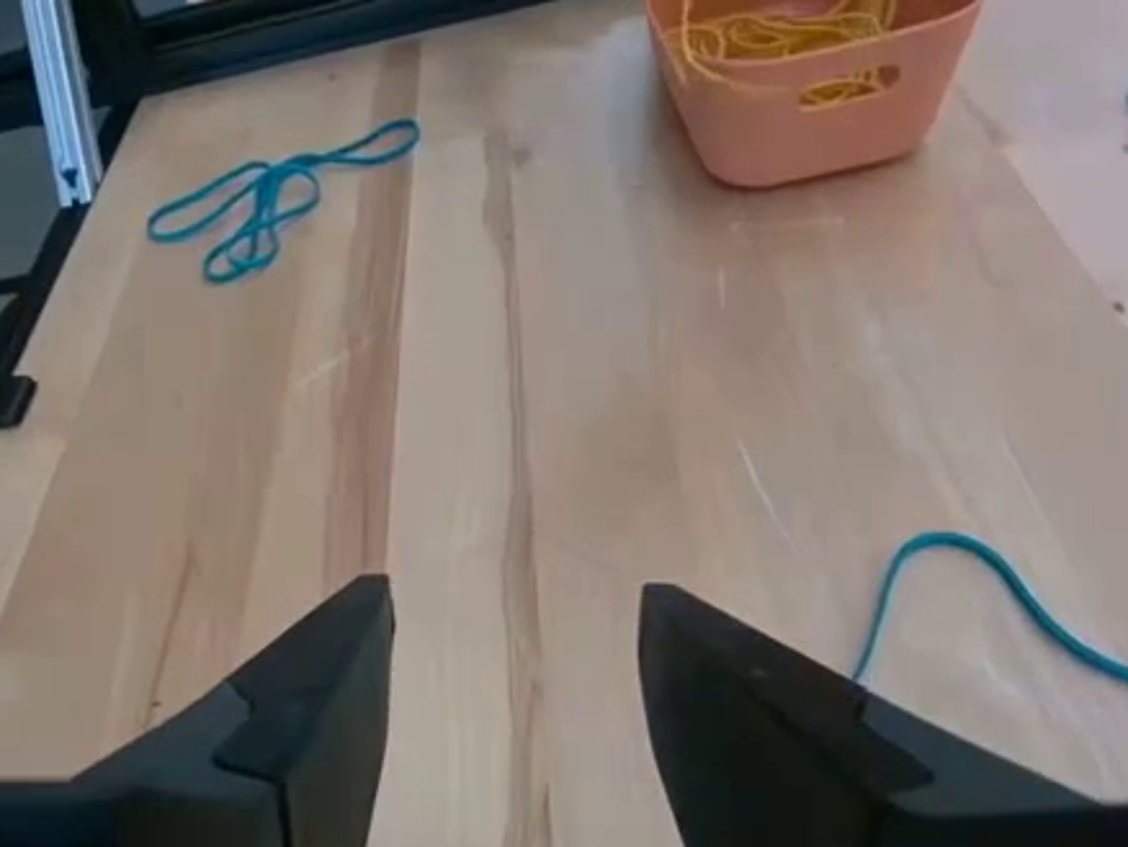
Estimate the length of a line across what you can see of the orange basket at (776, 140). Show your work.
True size ≈ 9.5 cm
Opposite edges: (673, 93), (943, 93)
Apparent size = 943 - 673 = 270 px
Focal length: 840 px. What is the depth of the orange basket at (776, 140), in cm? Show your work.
Depth = focal length · true size / apparent size = 840 · 9.5 / 270 = 29.6 cm
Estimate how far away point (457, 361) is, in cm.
31.3
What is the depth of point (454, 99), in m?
0.433
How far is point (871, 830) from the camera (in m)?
0.059
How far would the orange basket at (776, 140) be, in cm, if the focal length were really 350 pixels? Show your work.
Depth = focal length · true size / apparent size = 350 · 9.5 / 270 = 12.3 cm
